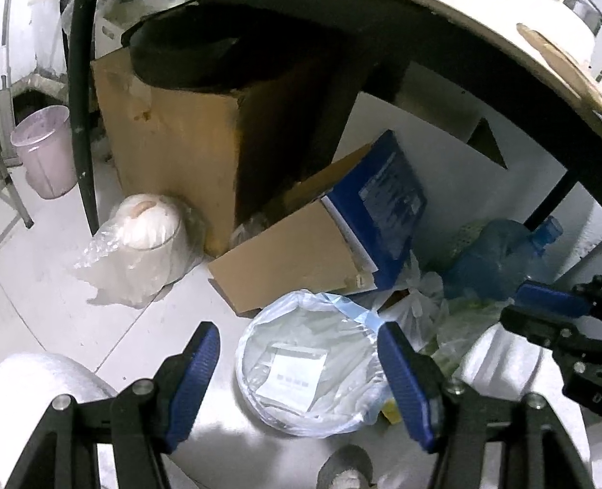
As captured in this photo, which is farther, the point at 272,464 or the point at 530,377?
the point at 272,464

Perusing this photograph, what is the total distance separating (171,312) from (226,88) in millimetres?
529

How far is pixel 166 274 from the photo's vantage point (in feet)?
2.105

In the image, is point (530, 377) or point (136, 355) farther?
point (136, 355)

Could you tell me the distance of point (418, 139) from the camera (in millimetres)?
540

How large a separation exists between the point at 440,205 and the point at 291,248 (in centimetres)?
38.4

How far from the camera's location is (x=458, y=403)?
0.066 meters

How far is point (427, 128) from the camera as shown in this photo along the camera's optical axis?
0.514m

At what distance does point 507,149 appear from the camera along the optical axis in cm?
71.7

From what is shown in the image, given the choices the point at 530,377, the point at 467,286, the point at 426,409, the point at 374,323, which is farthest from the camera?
the point at 467,286

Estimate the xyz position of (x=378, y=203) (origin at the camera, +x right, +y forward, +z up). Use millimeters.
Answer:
(121, 451, 65)

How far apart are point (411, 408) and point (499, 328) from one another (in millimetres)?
369

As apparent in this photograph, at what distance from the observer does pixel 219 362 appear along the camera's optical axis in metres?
0.632

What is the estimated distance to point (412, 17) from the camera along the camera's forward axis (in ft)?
0.512

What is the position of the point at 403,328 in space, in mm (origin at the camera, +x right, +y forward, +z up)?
(188, 508, -153)

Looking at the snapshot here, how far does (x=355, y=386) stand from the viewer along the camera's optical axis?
0.448 meters

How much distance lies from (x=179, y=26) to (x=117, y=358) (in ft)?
2.282

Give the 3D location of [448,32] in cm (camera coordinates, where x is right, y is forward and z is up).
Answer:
(10.5, 15.1, 15.0)

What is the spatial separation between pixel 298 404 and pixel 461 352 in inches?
12.68

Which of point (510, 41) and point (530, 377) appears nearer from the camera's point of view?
point (510, 41)

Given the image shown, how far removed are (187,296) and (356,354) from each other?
451 millimetres

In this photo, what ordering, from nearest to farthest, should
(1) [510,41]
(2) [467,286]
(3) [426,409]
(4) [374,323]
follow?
(3) [426,409]
(1) [510,41]
(4) [374,323]
(2) [467,286]

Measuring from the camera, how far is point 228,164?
530 millimetres
